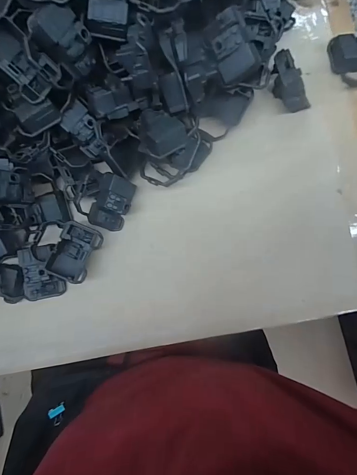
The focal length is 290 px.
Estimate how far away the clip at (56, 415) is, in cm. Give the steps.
Endpoints: (58, 404), (58, 426)
Actual size ≈ 2.8 cm
Size in the image = 426 - 404 = 22 px
Distance from the camera = focal length · actual size / size in the image = 290 · 2.8 / 22 = 36.9 cm
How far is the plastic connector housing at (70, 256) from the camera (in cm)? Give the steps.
Endpoints: (87, 225), (62, 279)
Actual size ≈ 7.5 cm
Size in the image = √((87 - 62)² + (279 - 225)²) = 60 px
Distance from the camera = focal length · actual size / size in the image = 290 · 7.5 / 60 = 36.2 cm
